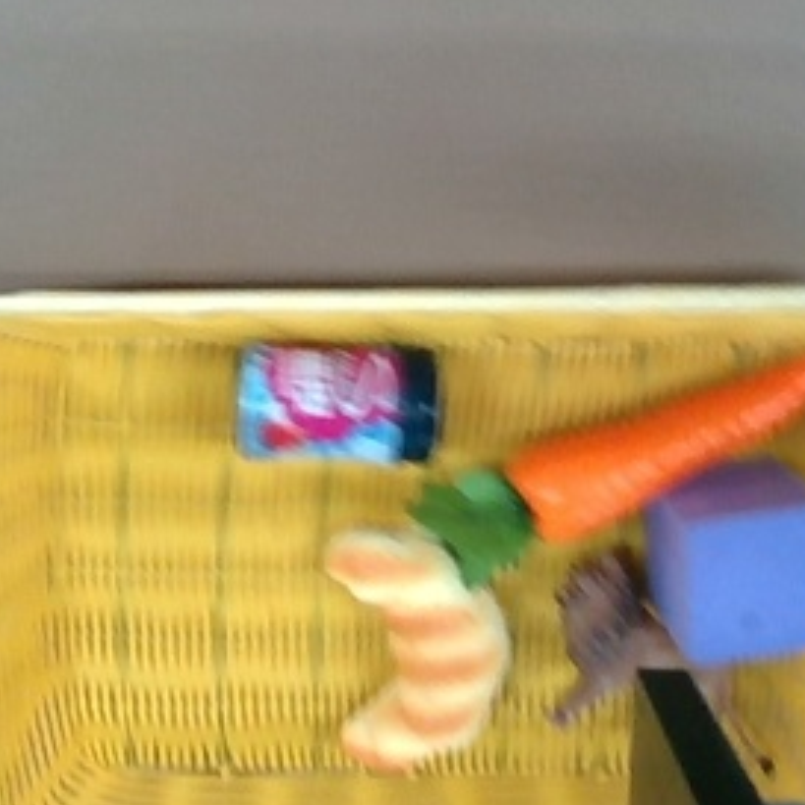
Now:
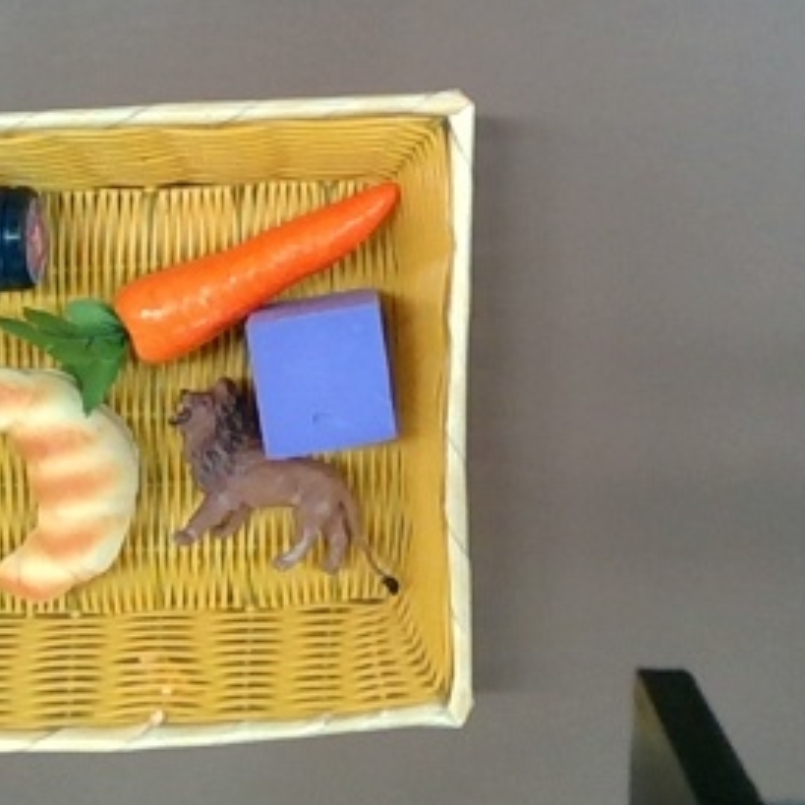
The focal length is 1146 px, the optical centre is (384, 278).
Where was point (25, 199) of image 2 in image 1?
[432, 367]
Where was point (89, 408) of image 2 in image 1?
[470, 582]
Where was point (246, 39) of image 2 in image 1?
[666, 184]
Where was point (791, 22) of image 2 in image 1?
out of view
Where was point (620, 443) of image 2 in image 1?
out of view
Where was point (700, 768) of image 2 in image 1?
on the gripper
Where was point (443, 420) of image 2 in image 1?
out of view
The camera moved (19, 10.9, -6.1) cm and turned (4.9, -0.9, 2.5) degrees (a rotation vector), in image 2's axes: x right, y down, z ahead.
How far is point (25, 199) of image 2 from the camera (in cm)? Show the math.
Match in image 1: (432, 367)
Lens distortion: small
With the camera's turn undone = (432, 367) rotated by (-4.9, 0.9, -2.5) degrees = (457, 464)
Parallax in x = 457 − 25 = 432 px
Pixels from centre = 457 − 384 = 73 px
Depth = (focal length × move right − pixels from centre × move ahead) ÷ parallax = (1146 × 19 − 73 × (-6.1)) ÷ 432 = (21774 − (-445.3)) ÷ 432 = 22219.3 ÷ 432 = 51.4 cm
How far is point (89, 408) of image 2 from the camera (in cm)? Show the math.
Match in image 1: (470, 582)
Lens distortion: small
With the camera's turn undone = (470, 582) rotated by (-4.9, 0.9, -2.5) degrees = (506, 685)
Parallax in x = 506 − 89 = 417 px
Pixels from centre = 506 − 384 = 122 px
Depth = (focal length × move right − pixels from centre × move ahead) ÷ parallax = (1146 × 19 − 122 × (-6.1)) ÷ 417 = (21774 − (-744.2)) ÷ 417 = 22518.2 ÷ 417 = 54.0 cm
